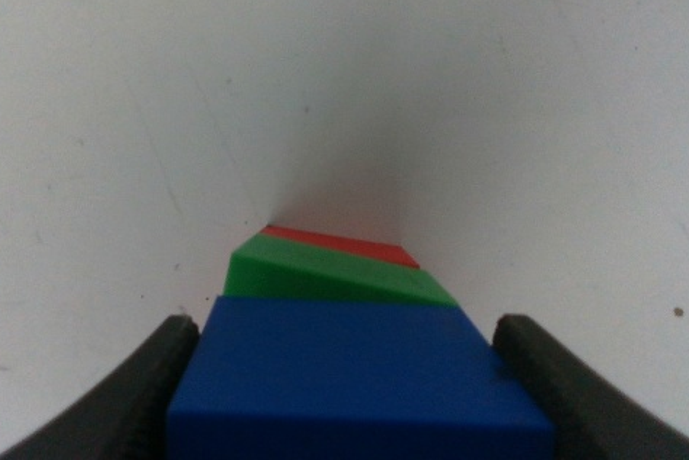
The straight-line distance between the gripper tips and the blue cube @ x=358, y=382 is 1.7 cm.
